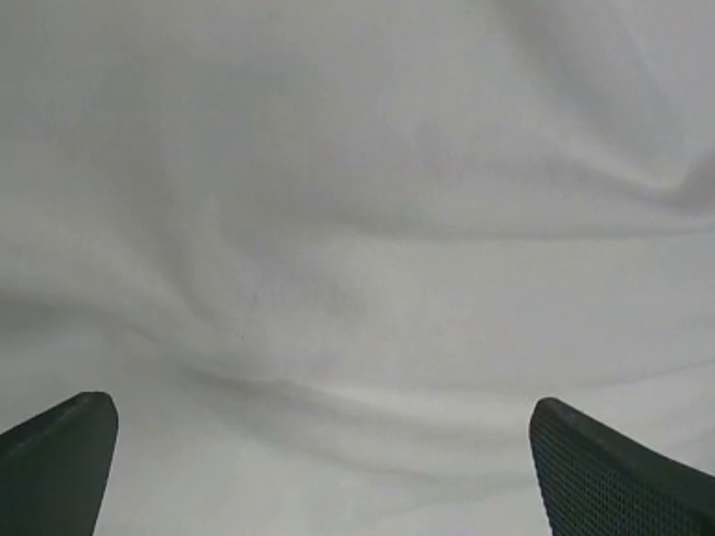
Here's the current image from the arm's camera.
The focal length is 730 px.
Could you tell me how far apart the cream-white t-shirt at [357, 207] and the surface at [390, 459] really are? Give it in mm. Just the number.
Answer:
91
Looking at this photo, what's the depth of the cream-white t-shirt at [357, 207]? Give it in mm. Just the number.
Answer:
182
Tell me if the surface at [636, 121] is beyond 500 millimetres from the camera. (Y/N)
Answer:
N.
I want to know how far the surface at [244, 139] is from the camera. Give it in mm. Just the number.
Answer:
161
Determine the distance from the surface at [244, 139] to the surface at [303, 492]. Give it in mm. Just the number.
Answer:
114
